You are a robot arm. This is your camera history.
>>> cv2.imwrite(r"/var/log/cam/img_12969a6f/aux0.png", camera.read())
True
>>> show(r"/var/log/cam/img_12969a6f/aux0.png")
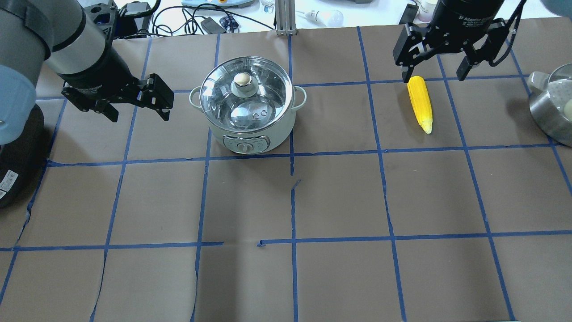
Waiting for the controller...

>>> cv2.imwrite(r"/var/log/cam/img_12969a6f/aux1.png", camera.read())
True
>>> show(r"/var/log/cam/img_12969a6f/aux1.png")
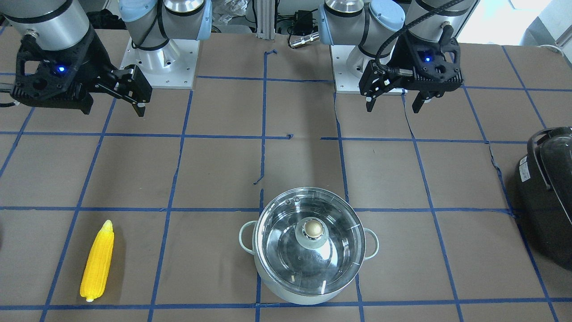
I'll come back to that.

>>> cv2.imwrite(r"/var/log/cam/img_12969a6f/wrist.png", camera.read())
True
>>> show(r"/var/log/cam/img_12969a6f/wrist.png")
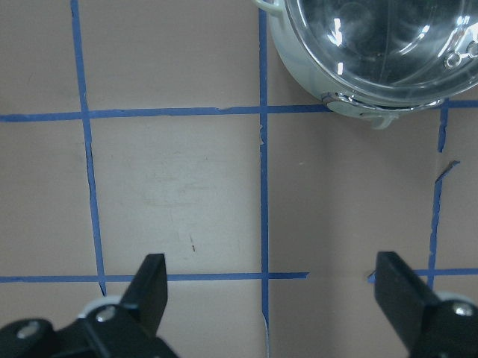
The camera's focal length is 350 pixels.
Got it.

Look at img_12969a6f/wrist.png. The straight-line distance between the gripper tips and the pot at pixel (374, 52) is 34 cm.
